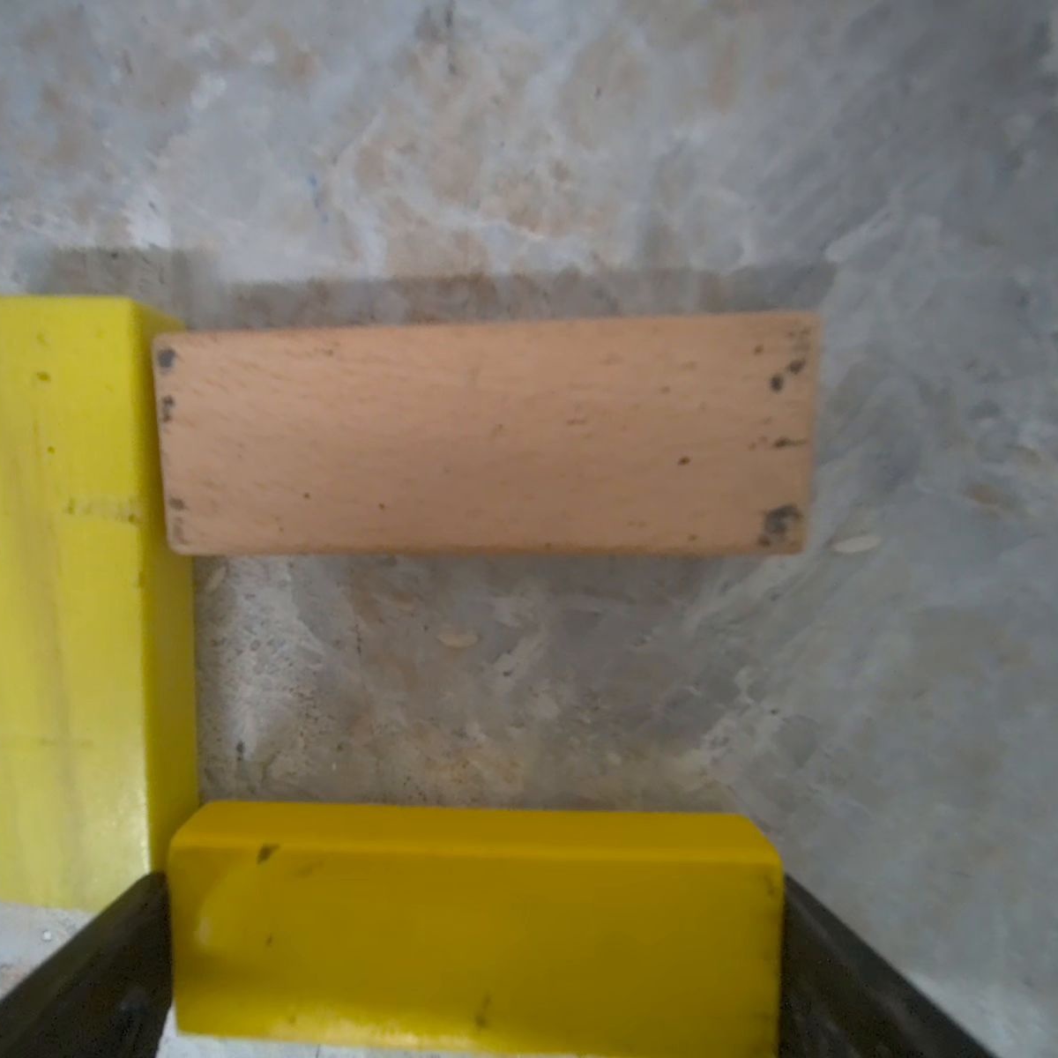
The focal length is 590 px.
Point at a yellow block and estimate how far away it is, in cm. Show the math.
Pixel: (367, 927)
Endpoints: (173, 922), (779, 938)
Size in the image = √((779 − 173)² + (938 − 922)²) = 606 px
Actual size ≈ 8.9 cm
Depth = focal length × actual size / size in the image = 590 × 8.9 / 606 = 8.7 cm
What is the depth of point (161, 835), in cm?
9.8
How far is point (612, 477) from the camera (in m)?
0.081
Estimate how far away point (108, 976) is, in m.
0.076
